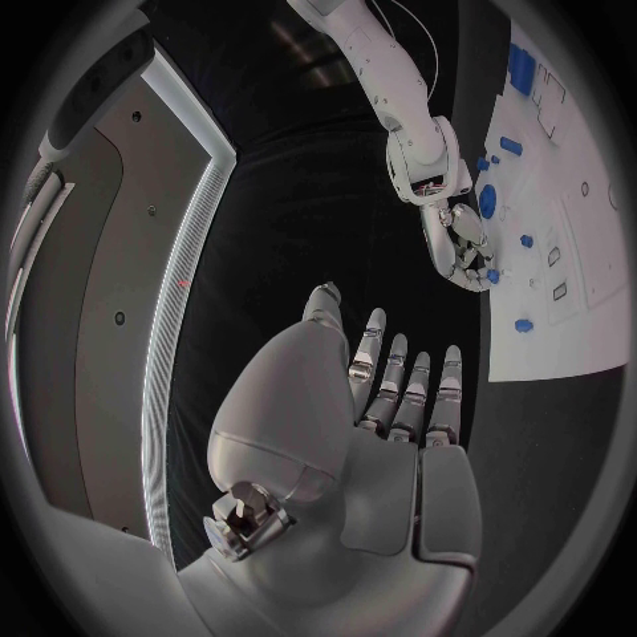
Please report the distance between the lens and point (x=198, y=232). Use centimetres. 112.4 cm
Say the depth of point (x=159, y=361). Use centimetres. 93.7 cm
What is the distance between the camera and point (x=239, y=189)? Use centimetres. 115.9 cm
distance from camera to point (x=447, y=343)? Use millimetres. 528 mm
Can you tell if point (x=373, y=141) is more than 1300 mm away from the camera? no
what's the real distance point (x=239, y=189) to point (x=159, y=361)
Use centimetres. 115.4 cm
